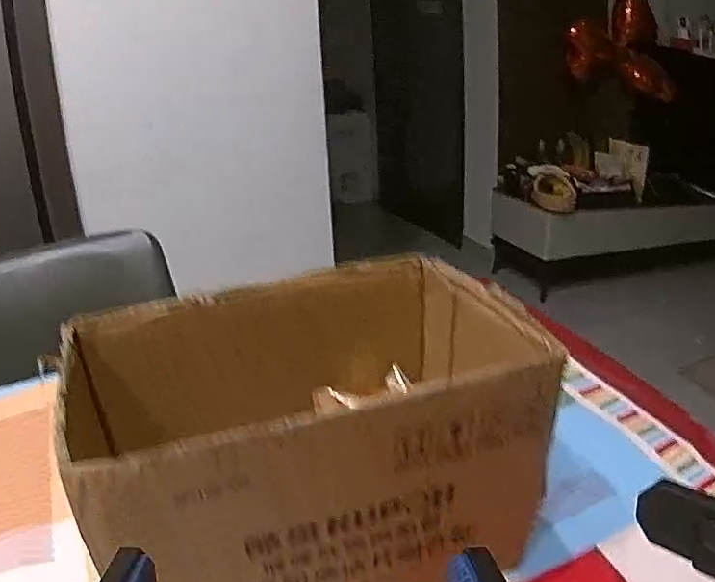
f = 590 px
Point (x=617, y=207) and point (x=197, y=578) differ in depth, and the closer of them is point (x=197, y=578).
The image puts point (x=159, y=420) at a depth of three hundred fifty-two millimetres.
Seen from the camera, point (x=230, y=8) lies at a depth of one thousand one hundred eighty-five millimetres.
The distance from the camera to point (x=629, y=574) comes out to three hundred fourteen millimetres.
